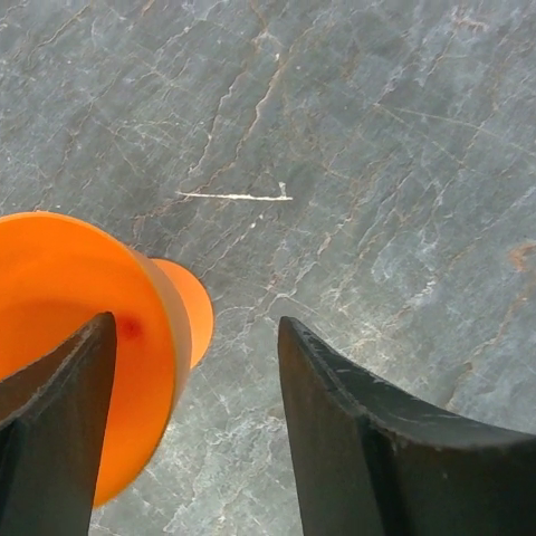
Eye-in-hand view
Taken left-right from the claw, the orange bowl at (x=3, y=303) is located 0.065 m left.
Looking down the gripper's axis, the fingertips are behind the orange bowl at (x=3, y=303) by 0.012 m.
